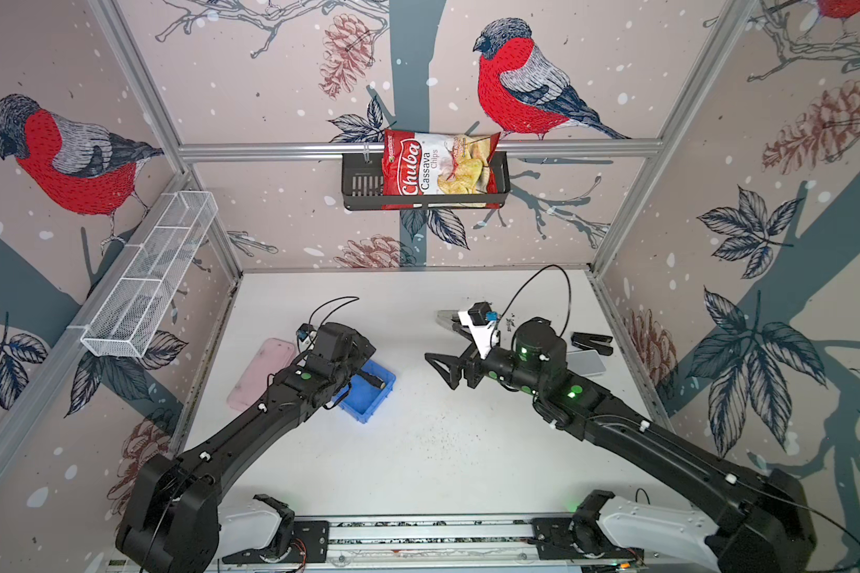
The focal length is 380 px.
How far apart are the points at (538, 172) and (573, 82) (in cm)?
22.3
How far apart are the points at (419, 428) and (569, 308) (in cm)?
52.7
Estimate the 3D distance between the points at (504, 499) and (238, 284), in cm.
100.0
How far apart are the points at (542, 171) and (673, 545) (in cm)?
84.8
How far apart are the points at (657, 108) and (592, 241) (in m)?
0.41
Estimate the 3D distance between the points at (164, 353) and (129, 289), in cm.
22.9
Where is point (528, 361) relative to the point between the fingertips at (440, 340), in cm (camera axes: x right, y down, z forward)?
11.5, 1.5, -15.8
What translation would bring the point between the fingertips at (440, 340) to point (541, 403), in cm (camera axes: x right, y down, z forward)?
13.5, 7.8, -15.7
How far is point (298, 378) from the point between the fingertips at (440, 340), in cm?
27.5
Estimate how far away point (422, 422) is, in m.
0.91
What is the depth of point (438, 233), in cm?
118.7
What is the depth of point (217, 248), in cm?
117.1
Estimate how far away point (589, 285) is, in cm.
120.7
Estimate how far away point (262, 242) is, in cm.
119.7
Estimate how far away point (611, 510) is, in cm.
62.8
